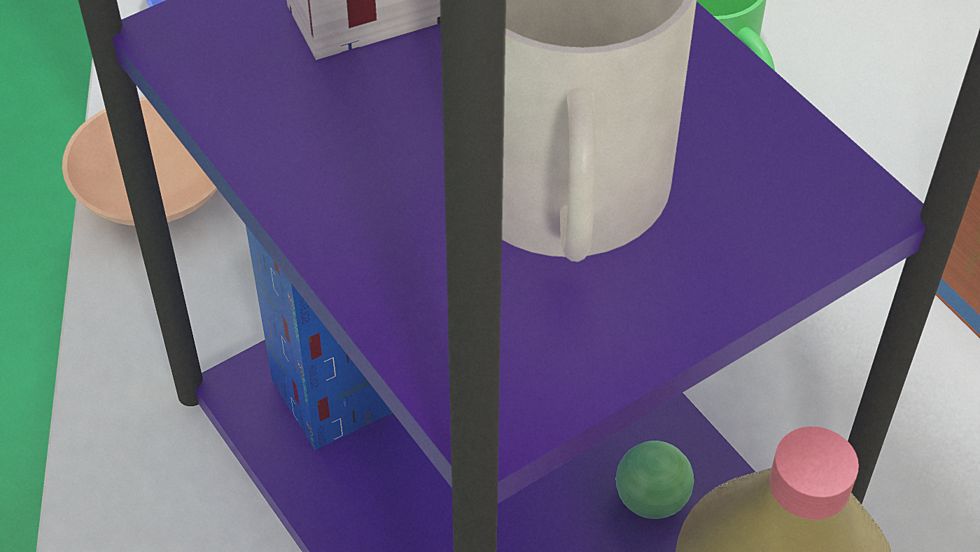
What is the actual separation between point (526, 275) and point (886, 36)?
1.987ft

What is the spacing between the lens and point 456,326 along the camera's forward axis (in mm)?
518

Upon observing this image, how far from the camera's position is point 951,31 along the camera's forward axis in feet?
3.91

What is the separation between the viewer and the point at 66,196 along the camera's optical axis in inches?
79.85

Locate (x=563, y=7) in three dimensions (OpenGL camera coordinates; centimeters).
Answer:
(3.1, 11.1, -68.9)

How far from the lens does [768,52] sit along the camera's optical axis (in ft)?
3.51

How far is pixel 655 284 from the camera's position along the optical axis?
0.67m

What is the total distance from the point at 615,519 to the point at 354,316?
31.7 centimetres

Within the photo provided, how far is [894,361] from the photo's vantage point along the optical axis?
2.496 feet

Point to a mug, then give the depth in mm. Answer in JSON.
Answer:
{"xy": [585, 105], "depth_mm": 595}

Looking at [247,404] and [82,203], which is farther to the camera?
[82,203]

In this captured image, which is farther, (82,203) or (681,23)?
(82,203)

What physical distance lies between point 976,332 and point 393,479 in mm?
371

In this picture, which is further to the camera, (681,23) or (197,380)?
(197,380)

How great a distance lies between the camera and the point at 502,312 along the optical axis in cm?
66.2

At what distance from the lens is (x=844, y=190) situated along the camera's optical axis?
70.3cm

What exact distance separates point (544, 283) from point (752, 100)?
0.457ft

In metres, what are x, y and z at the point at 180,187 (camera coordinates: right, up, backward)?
(-0.203, 0.058, -1.092)
